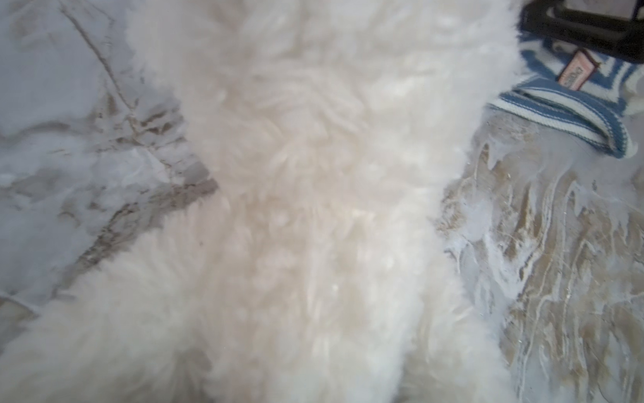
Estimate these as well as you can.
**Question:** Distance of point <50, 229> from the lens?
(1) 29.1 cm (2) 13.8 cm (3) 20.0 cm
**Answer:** (2) 13.8 cm

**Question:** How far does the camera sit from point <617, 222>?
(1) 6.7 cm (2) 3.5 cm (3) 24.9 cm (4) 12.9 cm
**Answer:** (3) 24.9 cm

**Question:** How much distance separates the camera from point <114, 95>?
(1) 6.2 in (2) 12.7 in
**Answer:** (1) 6.2 in

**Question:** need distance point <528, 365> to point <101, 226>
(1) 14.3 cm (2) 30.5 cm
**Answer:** (2) 30.5 cm

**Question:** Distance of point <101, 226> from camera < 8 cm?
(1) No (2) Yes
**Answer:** (1) No

